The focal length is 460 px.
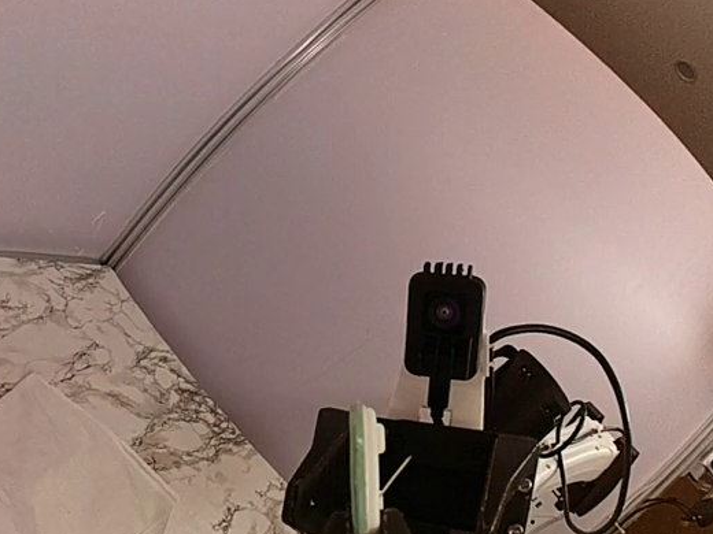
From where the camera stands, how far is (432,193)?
76.2 centimetres

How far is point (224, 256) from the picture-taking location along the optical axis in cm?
81.5

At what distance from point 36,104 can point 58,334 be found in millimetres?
309

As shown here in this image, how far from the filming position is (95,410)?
1.648ft

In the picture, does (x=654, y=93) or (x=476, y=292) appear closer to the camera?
(x=476, y=292)

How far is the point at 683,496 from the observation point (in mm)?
624

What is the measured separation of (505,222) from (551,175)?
0.119m

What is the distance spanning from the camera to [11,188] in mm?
517

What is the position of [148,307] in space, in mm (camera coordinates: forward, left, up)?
(836, 403, -75)

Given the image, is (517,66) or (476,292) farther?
(517,66)

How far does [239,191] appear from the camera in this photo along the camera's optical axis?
820 millimetres

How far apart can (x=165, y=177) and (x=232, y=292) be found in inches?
10.01

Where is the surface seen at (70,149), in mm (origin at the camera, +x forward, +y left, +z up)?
(566, 411, 172)

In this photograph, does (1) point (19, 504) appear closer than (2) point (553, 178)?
Yes

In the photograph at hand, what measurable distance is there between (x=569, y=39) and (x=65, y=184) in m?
0.905

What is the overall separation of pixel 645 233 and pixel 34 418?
0.928m

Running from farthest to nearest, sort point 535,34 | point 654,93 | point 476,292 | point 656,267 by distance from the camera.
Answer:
1. point 654,93
2. point 535,34
3. point 656,267
4. point 476,292

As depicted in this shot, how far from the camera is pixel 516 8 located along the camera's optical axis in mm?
760

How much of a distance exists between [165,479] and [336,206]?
509mm

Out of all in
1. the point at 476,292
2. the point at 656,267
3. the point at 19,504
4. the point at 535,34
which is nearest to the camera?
the point at 476,292

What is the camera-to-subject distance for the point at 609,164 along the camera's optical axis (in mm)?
714

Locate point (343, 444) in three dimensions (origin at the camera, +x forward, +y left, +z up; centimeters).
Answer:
(18.2, 0.6, -7.3)

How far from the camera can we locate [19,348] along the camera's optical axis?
46.2cm
